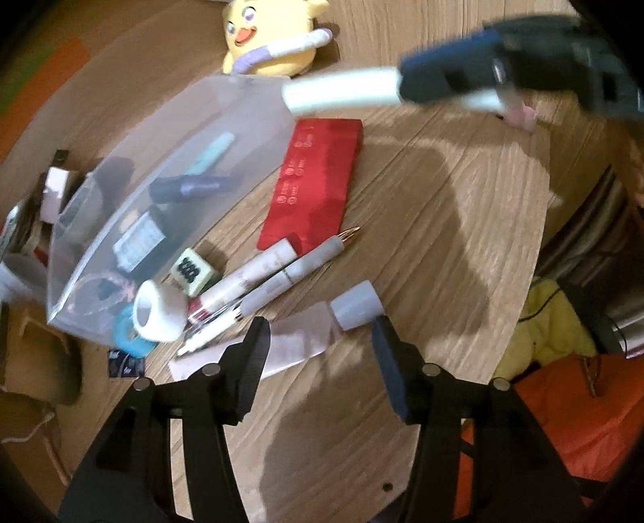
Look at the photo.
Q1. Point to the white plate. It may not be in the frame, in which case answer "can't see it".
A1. can't see it

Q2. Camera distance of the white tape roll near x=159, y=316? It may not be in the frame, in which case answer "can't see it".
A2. ~122 millimetres

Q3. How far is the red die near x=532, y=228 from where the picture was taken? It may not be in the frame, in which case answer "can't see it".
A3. can't see it

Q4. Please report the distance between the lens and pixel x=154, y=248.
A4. ~153 millimetres

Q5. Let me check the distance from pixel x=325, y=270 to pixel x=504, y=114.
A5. ~278 millimetres

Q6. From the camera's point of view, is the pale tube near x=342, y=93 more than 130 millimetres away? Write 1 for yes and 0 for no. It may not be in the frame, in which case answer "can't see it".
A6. 0

